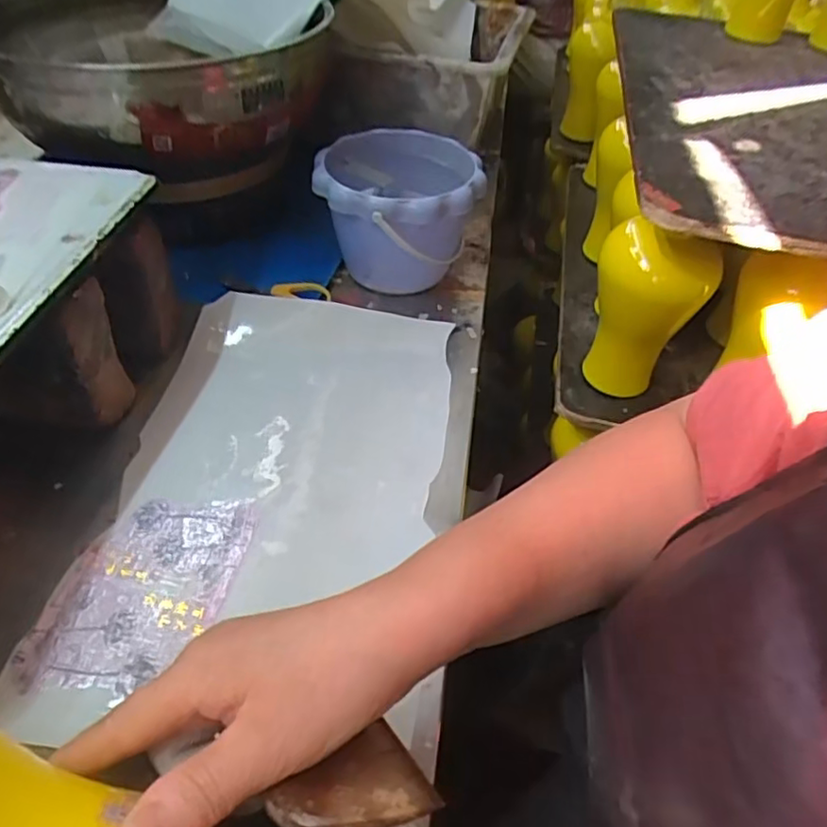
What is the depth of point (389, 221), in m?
0.55
